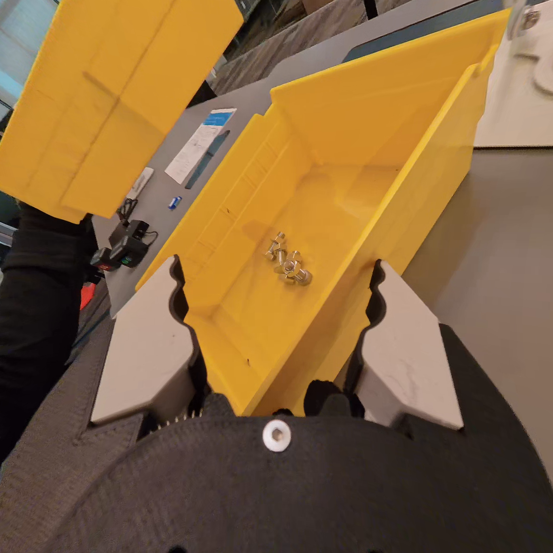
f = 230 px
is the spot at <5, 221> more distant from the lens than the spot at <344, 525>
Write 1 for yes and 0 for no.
1
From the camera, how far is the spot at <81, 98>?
about 20.5 cm
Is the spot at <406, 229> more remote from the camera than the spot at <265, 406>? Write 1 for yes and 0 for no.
1
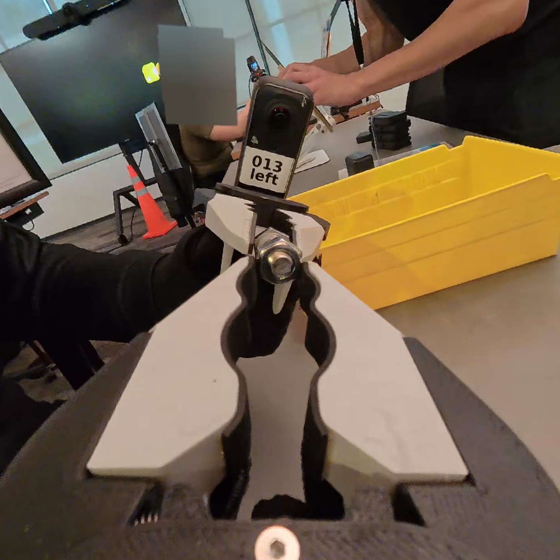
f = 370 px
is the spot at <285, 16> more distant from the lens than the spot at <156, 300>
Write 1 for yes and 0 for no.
1
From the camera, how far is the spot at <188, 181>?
about 220.1 cm
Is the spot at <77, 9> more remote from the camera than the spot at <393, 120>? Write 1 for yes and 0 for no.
1
